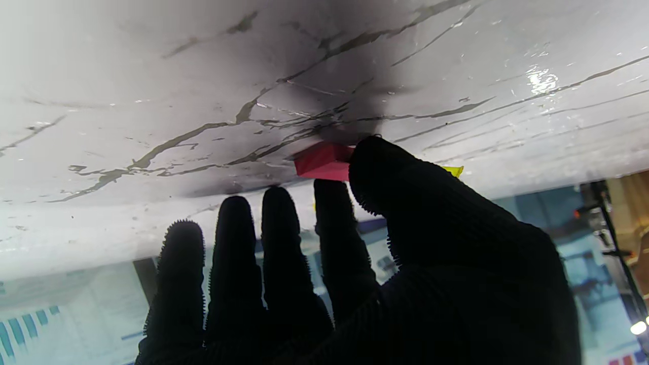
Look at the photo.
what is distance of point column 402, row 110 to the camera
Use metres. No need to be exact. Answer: Roughly 0.08 metres.
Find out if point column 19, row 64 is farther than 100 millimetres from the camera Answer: No.
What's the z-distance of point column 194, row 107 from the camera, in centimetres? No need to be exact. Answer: Point column 194, row 107 sits about 6 centimetres away.
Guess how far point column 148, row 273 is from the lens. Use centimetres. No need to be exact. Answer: It's 57 centimetres away.
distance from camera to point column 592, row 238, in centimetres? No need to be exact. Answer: Roughly 88 centimetres.
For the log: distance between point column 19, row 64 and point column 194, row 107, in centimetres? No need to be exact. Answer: About 3 centimetres.
